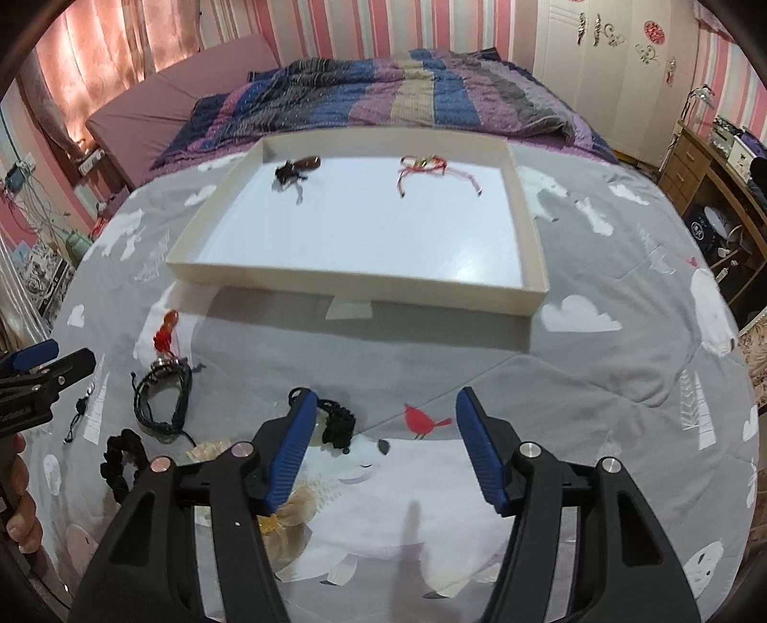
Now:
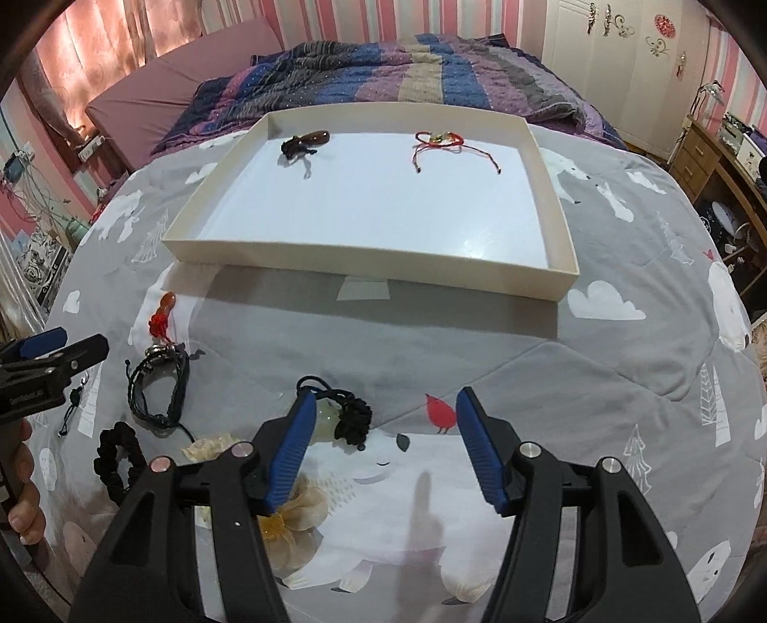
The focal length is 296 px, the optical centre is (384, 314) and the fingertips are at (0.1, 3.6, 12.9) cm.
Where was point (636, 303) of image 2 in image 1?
[612, 315]
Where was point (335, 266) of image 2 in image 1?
[324, 289]
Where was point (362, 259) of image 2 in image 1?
[348, 283]
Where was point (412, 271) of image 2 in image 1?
[394, 292]
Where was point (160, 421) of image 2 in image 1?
[164, 429]
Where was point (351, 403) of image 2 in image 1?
[336, 411]
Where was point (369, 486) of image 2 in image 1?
[353, 486]
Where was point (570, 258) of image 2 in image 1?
[540, 277]
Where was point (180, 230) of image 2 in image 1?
[181, 252]
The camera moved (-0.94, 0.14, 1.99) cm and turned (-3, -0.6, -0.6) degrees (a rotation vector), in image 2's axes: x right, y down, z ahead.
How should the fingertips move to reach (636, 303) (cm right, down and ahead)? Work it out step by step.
Same point in image 1: (612, 315)
Lens distortion: too large to triangulate
Estimated depth: about 17.9 cm
Right of the camera: about 20.9 cm
Down from the camera: about -0.9 cm
From the fingertips = (right, down, depth) - fingertips = (20.9, -0.9, 17.9) - (0.1, 3.6, 12.9) = (20.8, -4.5, 5.0) cm
Between the fingers? no
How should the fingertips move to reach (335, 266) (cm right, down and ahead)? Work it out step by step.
Same point in image 1: (324, 289)
Lens distortion: small
With the camera's turn undone = (324, 289) rotated by (3, 0.6, 0.6) degrees = (327, 273)
Shift in x = 327 - 335 = -8 px, too small to triangulate
Estimated depth: about 19.8 cm
Right of the camera = (x - centre x) * depth / focal length = (335 - 384) * 19.8 / 296 = -3.3 cm
Down from the camera = (y - centre y) * depth / focal length = (266 - 314) * 19.8 / 296 = -3.2 cm
From the fingertips = (right, down, depth) - fingertips = (-3.3, -3.2, 19.8) - (0.1, 3.6, 12.9) = (-3.4, -6.8, 6.9) cm
Between the fingers? no
